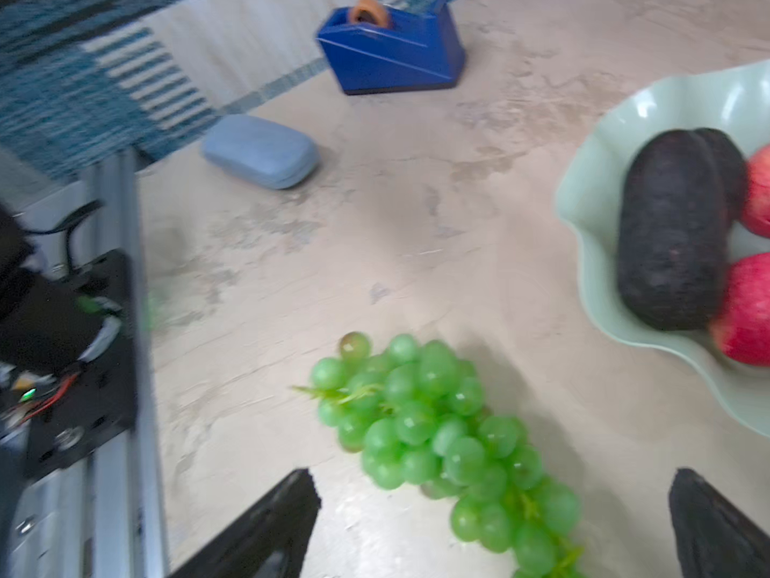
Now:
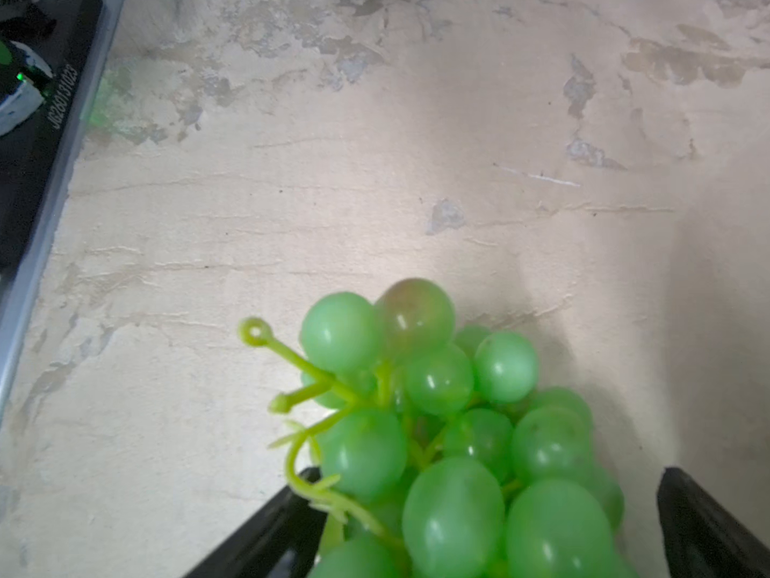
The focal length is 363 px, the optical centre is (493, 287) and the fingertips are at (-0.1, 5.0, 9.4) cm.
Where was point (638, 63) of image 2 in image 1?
[459, 176]
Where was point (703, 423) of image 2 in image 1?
[524, 331]
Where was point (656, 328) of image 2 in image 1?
[496, 301]
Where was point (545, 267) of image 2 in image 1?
[436, 295]
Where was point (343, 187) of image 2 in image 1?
[318, 300]
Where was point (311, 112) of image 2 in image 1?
[287, 268]
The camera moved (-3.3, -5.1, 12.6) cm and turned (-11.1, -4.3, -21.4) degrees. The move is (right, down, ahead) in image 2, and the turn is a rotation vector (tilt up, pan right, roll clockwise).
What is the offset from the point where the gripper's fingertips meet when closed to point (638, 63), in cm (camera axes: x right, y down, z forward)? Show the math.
In image 1: (459, 176)
Lens distortion: small
Without the rotation = (459, 176) rotated by (11.1, 4.3, 21.4) degrees = (544, 95)
Disparity in x = 544 − 638 = -94 px
Pixels from centre = 544 − 493 = 51 px
Depth = (focal length × move right − pixels from centre × move ahead) / disparity = (363 × (-3.3) − 51 × 12.6) / (-94) = (-1197.9 − 642.6) / (-94) = -1840.5 / (-94) = 19.6 cm
Right of the camera ≈ 7.8 cm
Down from the camera ≈ -11.4 cm
From the fingertips = (right, down, depth) − fingertips = (7.8, -11.4, 19.6) − (-0.1, 5.0, 9.4) = (7.9, -16.4, 10.2) cm
Between the fingers? no
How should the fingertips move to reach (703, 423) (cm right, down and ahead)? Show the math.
In image 1: (524, 331)
Lens distortion: small
Without the rotation = (524, 331) rotated by (11.1, 4.3, 21.4) degrees = (546, 275)
Disparity in x = 546 − 703 = -157 px
Pixels from centre = 546 − 493 = 53 px
Depth = (focal length × move right − pixels from centre × move ahead) / disparity = (363 × (-3.3) − 53 × 12.6) / (-157) = (-1197.9 − 667.8) / (-157) = -1865.7 / (-157) = 11.9 cm
Right of the camera ≈ 6.9 cm
Down from the camera ≈ 4.2 cm
From the fingertips = (right, down, depth) − fingertips = (6.9, 4.2, 11.9) − (-0.1, 5.0, 9.4) = (7.0, -0.8, 2.5) cm
Between the fingers? no
